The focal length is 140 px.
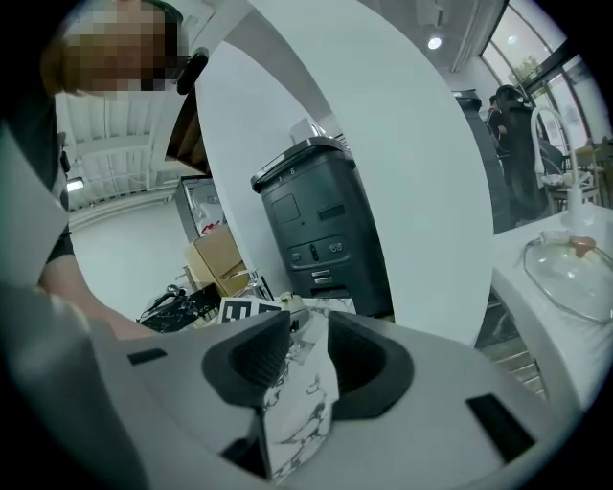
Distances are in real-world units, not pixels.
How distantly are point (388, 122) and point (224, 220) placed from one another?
182.6cm

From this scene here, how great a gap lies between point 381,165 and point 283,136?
1.676 meters

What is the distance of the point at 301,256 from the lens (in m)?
0.760

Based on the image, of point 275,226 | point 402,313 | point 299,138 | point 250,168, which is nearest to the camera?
point 402,313

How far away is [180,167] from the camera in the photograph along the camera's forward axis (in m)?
1.833

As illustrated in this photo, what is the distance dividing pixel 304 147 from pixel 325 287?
0.673m

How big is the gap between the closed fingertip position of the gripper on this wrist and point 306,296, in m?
0.774

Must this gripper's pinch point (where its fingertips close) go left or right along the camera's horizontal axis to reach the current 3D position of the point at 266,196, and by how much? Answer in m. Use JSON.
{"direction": "left", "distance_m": 0.219}

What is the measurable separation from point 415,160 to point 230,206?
35.98 inches

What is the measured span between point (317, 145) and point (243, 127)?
918 mm

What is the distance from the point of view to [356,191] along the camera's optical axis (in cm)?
61.0

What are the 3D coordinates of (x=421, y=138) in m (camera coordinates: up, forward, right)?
(0.160, 0.159, 0.176)

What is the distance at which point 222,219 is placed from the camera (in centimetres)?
159.0

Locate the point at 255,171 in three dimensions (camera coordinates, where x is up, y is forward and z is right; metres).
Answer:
(0.545, 1.017, -0.402)

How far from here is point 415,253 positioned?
222 millimetres

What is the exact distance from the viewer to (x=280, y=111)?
147.4 centimetres

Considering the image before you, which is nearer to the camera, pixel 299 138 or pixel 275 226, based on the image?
pixel 275 226

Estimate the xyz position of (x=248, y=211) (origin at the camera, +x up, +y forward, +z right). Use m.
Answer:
(0.210, 0.917, -0.393)

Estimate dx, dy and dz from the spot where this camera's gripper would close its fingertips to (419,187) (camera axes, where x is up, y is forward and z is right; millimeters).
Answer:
(141, 81, 183)

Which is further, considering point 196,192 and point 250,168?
point 196,192

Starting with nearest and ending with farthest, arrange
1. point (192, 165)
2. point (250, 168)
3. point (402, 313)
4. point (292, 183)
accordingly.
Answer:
1. point (402, 313)
2. point (292, 183)
3. point (250, 168)
4. point (192, 165)

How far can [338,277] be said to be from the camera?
69.2 cm

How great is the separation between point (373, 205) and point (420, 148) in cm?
12.2

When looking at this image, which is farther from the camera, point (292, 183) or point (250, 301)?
point (292, 183)

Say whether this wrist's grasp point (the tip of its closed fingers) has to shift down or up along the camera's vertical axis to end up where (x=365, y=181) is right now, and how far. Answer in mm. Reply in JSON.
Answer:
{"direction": "up", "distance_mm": 158}

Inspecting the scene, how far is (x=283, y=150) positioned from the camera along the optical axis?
136.2 centimetres

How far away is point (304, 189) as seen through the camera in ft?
2.096
